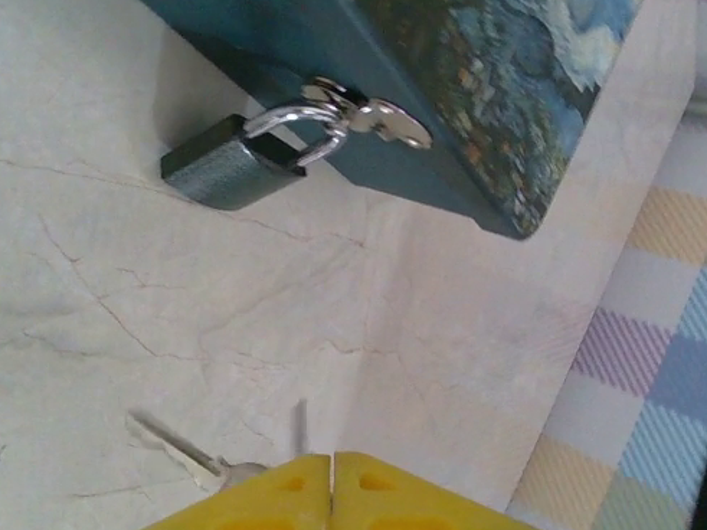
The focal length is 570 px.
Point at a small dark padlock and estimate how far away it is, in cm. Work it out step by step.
Location: (231, 164)
Edge pixels: (179, 189), (340, 111)
Span in the image = sqrt((340 - 179)^2 + (189 - 111)^2) = 179 px
Physical span ≈ 5.0 cm
Distance from the camera = focal length * physical span / span in the image = 570 * 5.0 / 179 = 15.9 cm
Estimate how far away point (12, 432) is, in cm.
15.3
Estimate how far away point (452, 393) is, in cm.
39.1
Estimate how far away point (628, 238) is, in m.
0.72
